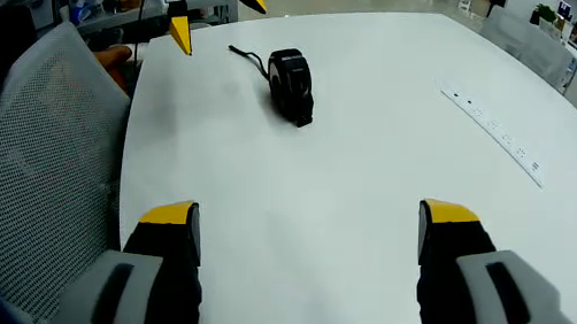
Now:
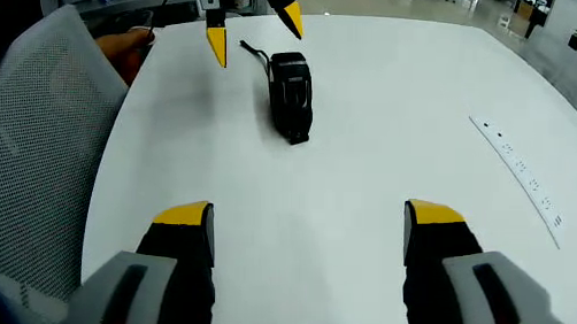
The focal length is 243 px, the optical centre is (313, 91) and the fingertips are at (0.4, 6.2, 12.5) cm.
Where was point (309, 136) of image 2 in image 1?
[313, 118]
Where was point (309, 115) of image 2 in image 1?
[310, 100]
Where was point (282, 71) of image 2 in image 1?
[284, 65]
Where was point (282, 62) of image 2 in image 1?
[283, 57]
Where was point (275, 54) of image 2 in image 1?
[274, 52]
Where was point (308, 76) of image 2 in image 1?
[307, 67]
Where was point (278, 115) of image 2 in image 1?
[284, 102]
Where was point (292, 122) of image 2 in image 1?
[297, 107]
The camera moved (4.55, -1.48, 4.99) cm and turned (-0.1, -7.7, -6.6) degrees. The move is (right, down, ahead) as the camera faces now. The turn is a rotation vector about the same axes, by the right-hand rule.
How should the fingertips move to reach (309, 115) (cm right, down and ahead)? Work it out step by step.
Match in image 1: (310, 100)
Lens distortion: small
With the camera's turn undone = (310, 100) rotated by (0.1, 7.7, 6.6) degrees = (342, 101)
Parallax in x = 342 - 309 = 33 px
Pixels from centre = 342 - 313 = 29 px
Depth = (focal length * move right - pixels from centre * move ahead) / parallax = (243 * 4.55 - 29 * 4.99) / 33 = (1105.65 - 144.71) / 33 = 960.94 / 33 = 29.1 cm
Right of the camera = (x - centre x) * depth / focal length = (309 - 313) * 29.1 / 243 = -0.5 cm
Down from the camera = (y - centre y) * depth / focal length = (115 - 91) * 29.1 / 243 = 2.9 cm
From the fingertips = (right, down, depth) - fingertips = (-0.5, 2.9, 29.1) - (0.4, 6.2, 12.5) = (-0.9, -3.3, 16.6) cm
Would closing now pinch that exact spot? no
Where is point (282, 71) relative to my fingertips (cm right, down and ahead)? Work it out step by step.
Match in image 1: (284, 65)
Lens distortion: small
With the camera's turn undone = (284, 65) rotated by (0.1, 7.7, 6.6) degrees = (320, 63)
Parallax in x = 320 - 282 = 38 px
Pixels from centre = 320 - 313 = 7 px
Depth = (focal length * move right - pixels from centre * move ahead) / parallax = (243 * 4.55 - 7 * 4.99) / 38 = (1105.65 - 34.93) / 38 = 1070.72 / 38 = 28.2 cm
Right of the camera = (x - centre x) * depth / focal length = (282 - 313) * 28.2 / 243 = -3.6 cm
Down from the camera = (y - centre y) * depth / focal length = (71 - 91) * 28.2 / 243 = -2.3 cm
From the fingertips = (right, down, depth) - fingertips = (-3.6, -2.3, 28.2) - (0.4, 6.2, 12.5) = (-4.0, -8.5, 15.7) cm
Would closing now pinch that exact spot? no
